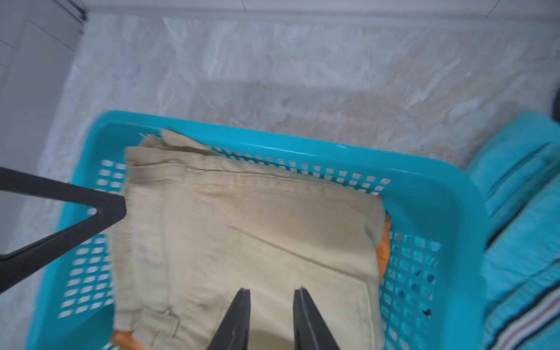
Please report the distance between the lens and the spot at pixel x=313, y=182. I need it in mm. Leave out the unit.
171
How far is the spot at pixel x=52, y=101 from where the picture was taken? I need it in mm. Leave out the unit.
410
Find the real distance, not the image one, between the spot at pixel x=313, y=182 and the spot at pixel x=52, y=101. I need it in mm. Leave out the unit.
576
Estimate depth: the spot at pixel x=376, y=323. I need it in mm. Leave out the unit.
144
